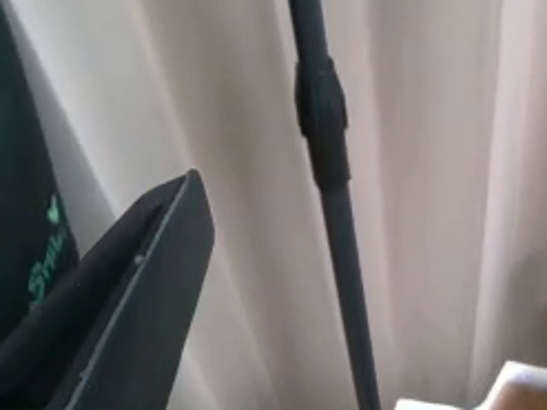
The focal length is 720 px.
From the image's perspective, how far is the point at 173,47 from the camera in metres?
0.692

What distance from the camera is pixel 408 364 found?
1125mm

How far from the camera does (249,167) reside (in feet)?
2.507

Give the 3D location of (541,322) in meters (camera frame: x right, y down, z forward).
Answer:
(0.429, 0.189, 1.116)

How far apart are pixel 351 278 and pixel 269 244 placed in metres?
0.262

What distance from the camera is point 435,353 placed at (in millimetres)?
1083

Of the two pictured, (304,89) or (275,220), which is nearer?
(304,89)

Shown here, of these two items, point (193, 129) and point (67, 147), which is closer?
point (67, 147)

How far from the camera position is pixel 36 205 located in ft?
2.051

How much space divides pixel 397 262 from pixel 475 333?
0.167 m

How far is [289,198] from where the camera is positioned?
774mm

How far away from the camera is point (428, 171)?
2.821 feet

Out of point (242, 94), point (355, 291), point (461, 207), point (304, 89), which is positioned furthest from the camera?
point (461, 207)

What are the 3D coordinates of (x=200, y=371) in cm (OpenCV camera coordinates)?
(-8.0, 18.9, 86.0)

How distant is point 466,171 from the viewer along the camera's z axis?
0.837 metres

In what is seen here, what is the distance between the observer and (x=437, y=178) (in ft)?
2.819

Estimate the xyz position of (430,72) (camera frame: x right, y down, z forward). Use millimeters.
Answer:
(168, -144, 769)

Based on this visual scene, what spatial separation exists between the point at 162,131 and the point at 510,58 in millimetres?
361

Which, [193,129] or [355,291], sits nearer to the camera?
[355,291]

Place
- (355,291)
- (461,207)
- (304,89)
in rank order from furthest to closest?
(461,207)
(355,291)
(304,89)

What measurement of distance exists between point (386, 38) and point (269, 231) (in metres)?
0.245

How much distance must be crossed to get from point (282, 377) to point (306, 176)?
392mm

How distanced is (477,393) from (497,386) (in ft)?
0.267
